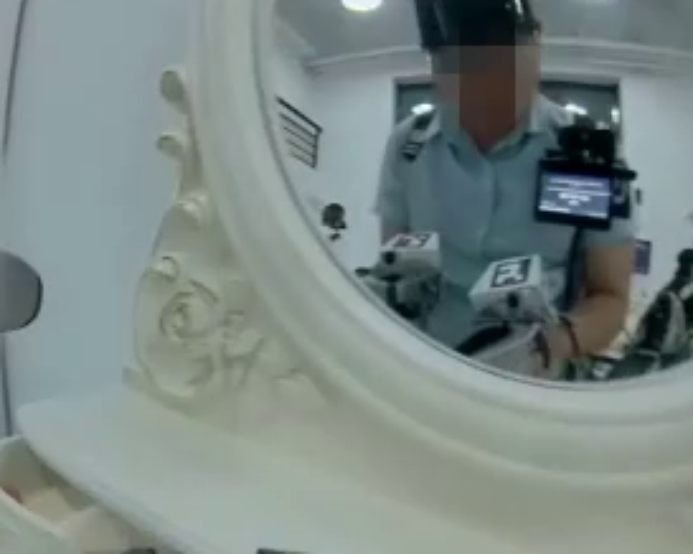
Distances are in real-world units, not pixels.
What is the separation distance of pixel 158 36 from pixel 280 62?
0.678 ft

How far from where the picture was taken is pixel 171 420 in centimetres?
28.6

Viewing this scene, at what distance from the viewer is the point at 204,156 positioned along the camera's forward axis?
28.7 centimetres

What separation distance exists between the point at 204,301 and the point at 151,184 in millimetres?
209

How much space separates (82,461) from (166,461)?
6.0cm

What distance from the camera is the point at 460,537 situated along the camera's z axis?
0.206 metres

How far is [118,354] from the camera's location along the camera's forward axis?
1.399 feet

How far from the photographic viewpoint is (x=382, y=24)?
29.8 cm

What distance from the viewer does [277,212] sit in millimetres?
261

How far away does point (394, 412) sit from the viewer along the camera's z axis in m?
0.222

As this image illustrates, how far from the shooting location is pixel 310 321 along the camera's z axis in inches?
9.60

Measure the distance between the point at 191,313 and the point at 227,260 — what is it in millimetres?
50

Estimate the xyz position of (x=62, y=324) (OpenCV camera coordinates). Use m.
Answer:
(-0.448, 0.060, 0.496)

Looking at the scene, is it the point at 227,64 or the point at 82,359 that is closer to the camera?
the point at 227,64

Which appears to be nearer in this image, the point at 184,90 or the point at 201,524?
the point at 201,524

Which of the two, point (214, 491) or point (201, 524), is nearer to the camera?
point (201, 524)

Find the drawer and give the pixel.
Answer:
(24, 494)

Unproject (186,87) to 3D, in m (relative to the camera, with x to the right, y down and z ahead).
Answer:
(-0.121, -0.164, 0.296)
